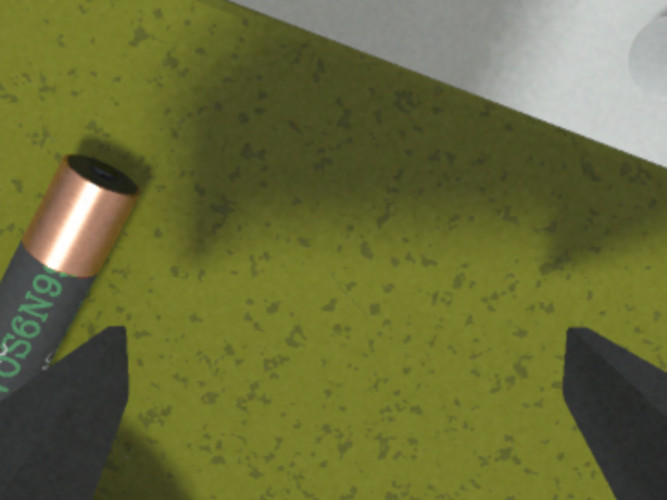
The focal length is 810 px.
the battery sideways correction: Left: 64 mm.
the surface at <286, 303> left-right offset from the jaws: Left: 12 mm.
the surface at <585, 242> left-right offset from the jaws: Right: 58 mm.
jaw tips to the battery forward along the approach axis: 26 mm.
